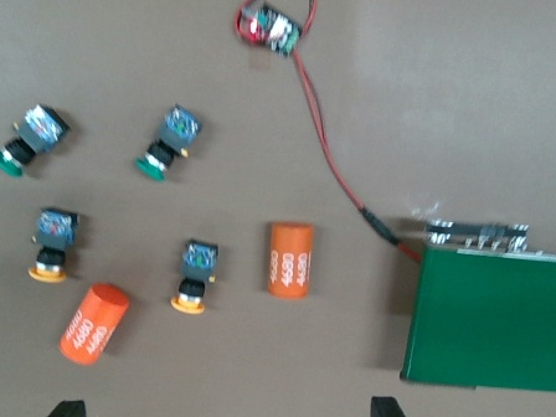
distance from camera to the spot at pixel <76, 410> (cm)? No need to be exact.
around 14 centimetres
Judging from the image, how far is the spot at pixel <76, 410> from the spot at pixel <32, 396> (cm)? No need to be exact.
around 52 centimetres
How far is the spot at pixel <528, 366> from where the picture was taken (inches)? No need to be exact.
around 20 inches
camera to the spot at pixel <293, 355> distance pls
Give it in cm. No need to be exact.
around 58 centimetres
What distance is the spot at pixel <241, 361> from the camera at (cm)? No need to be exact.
around 58 centimetres
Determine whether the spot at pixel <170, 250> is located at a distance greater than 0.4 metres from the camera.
yes
